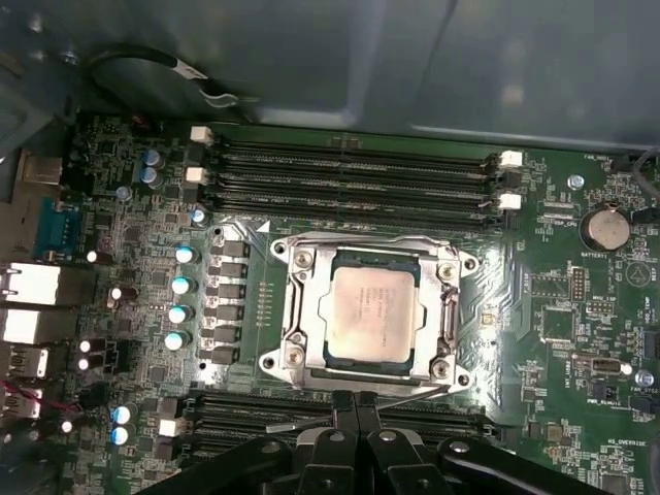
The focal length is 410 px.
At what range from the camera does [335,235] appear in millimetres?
202

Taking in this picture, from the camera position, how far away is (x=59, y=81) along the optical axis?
0.161 meters

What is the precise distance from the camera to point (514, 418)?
0.638 feet

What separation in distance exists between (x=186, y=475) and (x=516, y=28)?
6.05 inches

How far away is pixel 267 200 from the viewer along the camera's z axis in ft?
0.670

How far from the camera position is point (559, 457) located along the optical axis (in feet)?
0.632

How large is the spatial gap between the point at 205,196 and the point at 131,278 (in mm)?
57

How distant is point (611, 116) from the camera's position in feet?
0.575

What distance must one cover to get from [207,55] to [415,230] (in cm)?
12.1

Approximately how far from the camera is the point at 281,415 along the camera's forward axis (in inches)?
7.57

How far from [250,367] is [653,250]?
20.9cm

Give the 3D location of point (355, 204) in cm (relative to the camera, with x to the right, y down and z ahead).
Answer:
(1.4, -2.4, 20.5)

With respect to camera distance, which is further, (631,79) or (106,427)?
(106,427)

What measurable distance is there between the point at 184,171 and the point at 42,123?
6.3cm

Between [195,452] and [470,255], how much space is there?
0.159 meters

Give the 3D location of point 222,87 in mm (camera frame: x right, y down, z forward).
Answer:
(-48, -75, 184)

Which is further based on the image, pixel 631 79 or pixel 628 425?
pixel 628 425

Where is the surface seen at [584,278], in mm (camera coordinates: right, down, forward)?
(127, 13, 201)

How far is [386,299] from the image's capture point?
192 millimetres

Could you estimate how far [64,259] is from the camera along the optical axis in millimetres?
200

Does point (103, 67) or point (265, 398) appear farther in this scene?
point (265, 398)
